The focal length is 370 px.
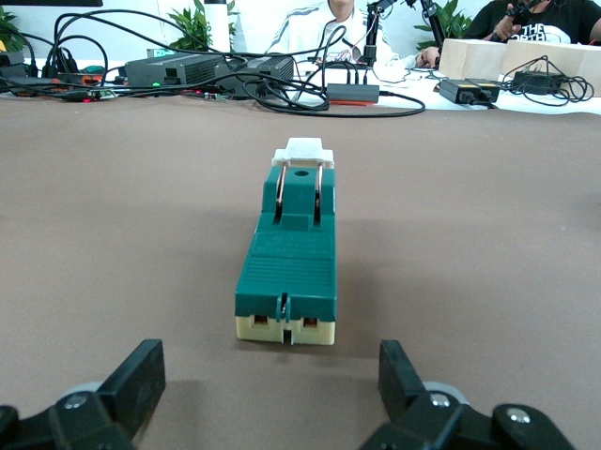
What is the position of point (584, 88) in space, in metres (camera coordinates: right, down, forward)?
(0.563, -0.282, 0.723)

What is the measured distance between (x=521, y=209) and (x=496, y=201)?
0.065ft

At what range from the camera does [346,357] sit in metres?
0.158

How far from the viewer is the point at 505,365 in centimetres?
15.5

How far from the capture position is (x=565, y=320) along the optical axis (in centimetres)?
17.9

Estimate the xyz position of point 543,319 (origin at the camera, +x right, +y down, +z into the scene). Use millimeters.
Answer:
(119, 45, 180)

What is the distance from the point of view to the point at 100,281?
0.202 metres

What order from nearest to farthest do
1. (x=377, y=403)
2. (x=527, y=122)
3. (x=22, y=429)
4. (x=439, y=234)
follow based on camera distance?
(x=22, y=429) → (x=377, y=403) → (x=439, y=234) → (x=527, y=122)

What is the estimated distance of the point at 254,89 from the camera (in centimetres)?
65.0

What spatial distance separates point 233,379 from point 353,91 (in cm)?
58.5

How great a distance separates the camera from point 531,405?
139 millimetres

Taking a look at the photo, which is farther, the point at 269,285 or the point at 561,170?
the point at 561,170

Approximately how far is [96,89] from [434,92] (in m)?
0.659

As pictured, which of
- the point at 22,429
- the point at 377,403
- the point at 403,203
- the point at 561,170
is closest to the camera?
the point at 22,429

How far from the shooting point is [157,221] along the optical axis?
0.861 feet

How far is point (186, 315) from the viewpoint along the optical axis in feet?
0.591

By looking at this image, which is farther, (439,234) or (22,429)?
(439,234)

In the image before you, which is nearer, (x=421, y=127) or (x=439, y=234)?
(x=439, y=234)

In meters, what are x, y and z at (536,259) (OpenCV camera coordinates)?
(0.146, 0.019, 0.226)

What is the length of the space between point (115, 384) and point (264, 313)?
60 mm

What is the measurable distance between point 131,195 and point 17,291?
12.3 cm

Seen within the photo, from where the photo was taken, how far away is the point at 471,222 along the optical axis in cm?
26.6

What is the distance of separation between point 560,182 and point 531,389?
265 millimetres
